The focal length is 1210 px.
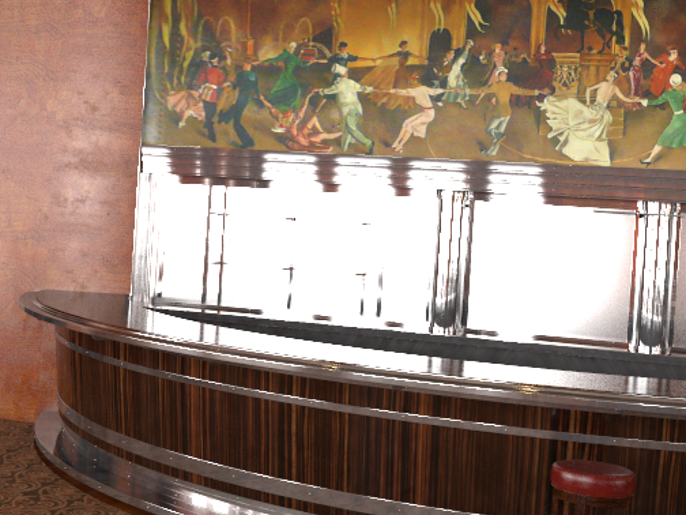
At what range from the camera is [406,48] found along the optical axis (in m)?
8.90

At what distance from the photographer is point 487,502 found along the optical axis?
19.4 feet

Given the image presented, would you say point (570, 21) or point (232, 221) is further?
point (232, 221)

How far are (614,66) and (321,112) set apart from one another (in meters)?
2.10

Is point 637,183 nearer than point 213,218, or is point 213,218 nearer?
point 637,183

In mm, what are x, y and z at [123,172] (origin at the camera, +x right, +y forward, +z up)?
(-1712, 9281, 663)

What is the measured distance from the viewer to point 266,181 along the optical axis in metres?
9.34

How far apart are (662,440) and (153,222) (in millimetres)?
4933

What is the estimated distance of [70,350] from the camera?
7.84 meters

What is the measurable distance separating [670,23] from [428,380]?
4.00m

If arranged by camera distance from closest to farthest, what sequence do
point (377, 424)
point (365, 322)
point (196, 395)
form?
1. point (377, 424)
2. point (196, 395)
3. point (365, 322)

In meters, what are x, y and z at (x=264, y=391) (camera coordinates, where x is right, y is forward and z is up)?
(-0.41, 6.32, -0.70)

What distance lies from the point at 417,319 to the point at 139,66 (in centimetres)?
289

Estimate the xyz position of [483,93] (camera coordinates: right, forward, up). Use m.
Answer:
(1.00, 8.79, 1.18)

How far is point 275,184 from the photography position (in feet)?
30.6

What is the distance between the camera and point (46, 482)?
7361 mm

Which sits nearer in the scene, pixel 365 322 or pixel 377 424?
pixel 377 424

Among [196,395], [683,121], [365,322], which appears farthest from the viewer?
[365,322]

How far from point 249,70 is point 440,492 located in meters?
4.25

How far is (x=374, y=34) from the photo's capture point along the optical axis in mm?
8941

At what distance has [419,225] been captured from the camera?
9104 mm

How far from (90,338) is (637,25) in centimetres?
432

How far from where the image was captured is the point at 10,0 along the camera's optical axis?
365 inches
